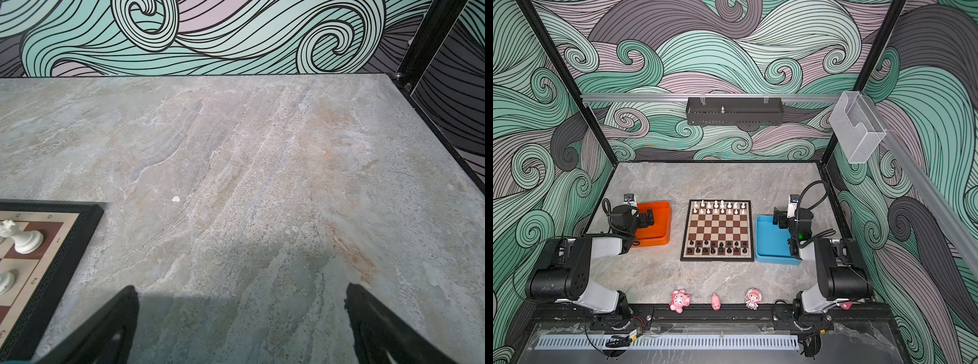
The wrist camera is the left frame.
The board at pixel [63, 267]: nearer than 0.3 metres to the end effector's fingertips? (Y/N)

Y

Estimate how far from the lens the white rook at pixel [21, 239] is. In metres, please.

Close to 0.167 metres.

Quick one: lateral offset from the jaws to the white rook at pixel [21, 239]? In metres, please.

0.173 metres left, approximately.

